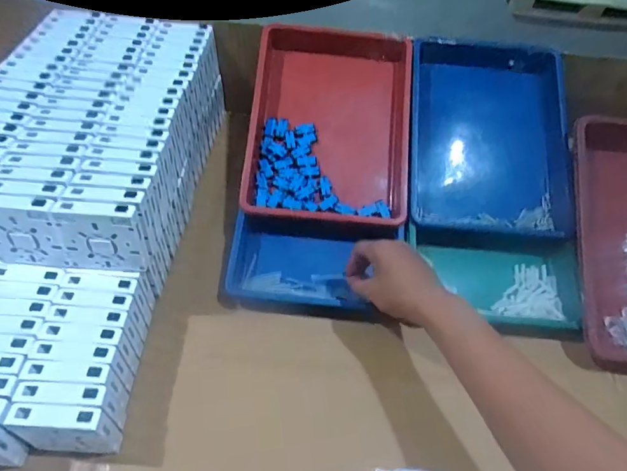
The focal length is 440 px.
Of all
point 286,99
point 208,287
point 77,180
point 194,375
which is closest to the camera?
point 77,180

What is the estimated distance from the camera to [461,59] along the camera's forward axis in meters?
0.682

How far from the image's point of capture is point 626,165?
0.644 metres

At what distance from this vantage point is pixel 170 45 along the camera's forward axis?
2.166 feet

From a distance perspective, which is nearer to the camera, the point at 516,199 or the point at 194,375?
the point at 194,375

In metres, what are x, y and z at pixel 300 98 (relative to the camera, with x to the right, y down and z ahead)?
(-0.021, -0.217, 0.699)

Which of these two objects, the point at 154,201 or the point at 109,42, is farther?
the point at 109,42

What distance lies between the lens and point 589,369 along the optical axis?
58.7 centimetres

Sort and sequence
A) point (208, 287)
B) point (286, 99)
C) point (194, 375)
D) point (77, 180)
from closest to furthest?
point (77, 180) < point (194, 375) < point (208, 287) < point (286, 99)

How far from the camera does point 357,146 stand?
0.679 m

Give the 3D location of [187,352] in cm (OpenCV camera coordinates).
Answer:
(-16.0, 14.9, 56.2)

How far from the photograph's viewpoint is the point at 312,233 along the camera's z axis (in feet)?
2.100

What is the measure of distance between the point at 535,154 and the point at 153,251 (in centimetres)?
57.5

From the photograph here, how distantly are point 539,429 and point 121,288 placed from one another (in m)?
0.446

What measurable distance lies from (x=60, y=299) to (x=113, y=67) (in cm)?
33.0

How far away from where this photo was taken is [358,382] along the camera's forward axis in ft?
1.791

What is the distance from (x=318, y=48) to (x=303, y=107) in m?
0.099

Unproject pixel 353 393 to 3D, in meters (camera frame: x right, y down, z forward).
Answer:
(0.049, 0.193, 0.539)

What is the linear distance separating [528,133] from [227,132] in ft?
1.667

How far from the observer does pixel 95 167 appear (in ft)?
1.664

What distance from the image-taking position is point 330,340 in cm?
57.9

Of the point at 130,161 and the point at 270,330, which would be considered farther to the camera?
the point at 270,330

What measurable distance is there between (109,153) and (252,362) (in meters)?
0.311
